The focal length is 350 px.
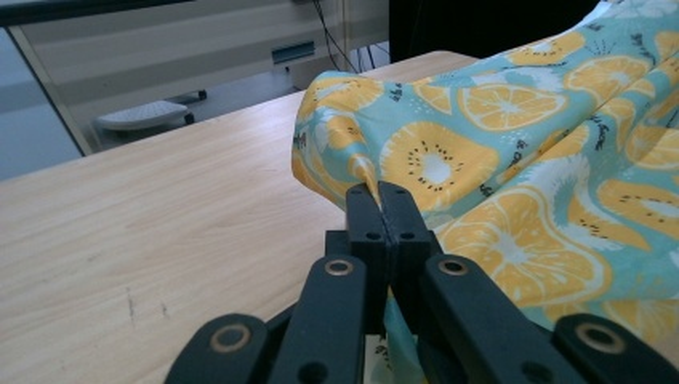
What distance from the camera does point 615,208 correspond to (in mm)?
186

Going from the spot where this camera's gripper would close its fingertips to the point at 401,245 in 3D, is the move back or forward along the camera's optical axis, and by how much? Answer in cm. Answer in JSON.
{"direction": "back", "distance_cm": 3.2}

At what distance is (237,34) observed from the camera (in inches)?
53.21

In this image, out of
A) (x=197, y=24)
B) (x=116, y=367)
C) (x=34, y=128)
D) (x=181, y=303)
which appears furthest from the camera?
(x=197, y=24)

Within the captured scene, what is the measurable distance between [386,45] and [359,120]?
184.2 centimetres

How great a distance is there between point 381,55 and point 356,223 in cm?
192.6

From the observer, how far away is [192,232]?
0.314m

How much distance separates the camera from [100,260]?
29.3 cm

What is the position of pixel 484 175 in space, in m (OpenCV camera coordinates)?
(0.072, -0.008, 0.170)

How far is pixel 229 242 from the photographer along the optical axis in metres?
0.302

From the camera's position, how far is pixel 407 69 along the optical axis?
2.069ft

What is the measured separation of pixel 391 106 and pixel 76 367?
0.252 meters

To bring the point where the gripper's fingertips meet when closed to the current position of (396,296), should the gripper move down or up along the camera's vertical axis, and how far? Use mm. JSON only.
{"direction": "down", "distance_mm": 19}

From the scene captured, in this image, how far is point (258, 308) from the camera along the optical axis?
0.247m

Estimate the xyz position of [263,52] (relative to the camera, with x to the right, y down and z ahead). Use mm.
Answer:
(-311, -582, 1444)

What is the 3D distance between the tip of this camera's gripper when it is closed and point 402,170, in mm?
62

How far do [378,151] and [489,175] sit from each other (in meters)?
0.056

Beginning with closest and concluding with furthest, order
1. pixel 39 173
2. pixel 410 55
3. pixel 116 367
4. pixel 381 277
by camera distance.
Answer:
pixel 381 277 < pixel 116 367 < pixel 39 173 < pixel 410 55

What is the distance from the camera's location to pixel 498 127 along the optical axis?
0.602 ft

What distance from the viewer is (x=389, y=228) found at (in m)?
0.089

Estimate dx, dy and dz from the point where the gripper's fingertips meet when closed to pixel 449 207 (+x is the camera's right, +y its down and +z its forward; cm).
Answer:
(4.2, 0.1, 5.2)

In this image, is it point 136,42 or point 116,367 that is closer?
point 116,367

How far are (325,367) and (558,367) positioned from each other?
3.2cm

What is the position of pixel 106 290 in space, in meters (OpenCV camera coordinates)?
(-0.179, 0.077, 0.266)

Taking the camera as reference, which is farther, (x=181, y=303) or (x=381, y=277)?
(x=181, y=303)

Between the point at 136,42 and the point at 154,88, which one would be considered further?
the point at 154,88

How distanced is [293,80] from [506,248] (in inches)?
83.63
